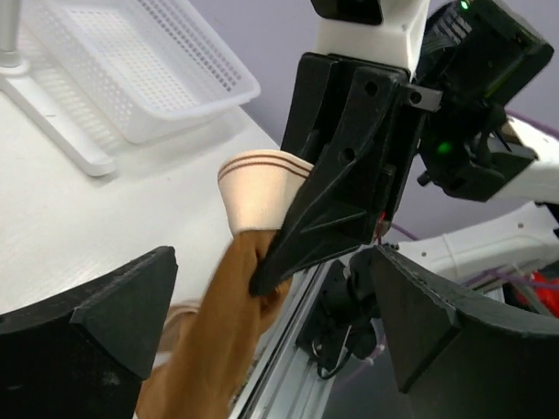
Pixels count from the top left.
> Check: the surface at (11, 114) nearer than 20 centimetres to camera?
nope
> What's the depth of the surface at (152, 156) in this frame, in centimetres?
About 52.8 centimetres from the camera.
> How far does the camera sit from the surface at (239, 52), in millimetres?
750 millimetres or so.
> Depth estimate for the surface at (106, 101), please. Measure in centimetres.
Roughly 47.3 centimetres.
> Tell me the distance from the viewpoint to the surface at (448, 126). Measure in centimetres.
The depth is 25.0 centimetres.
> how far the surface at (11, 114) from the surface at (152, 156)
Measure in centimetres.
Straight line: 16.9 centimetres.
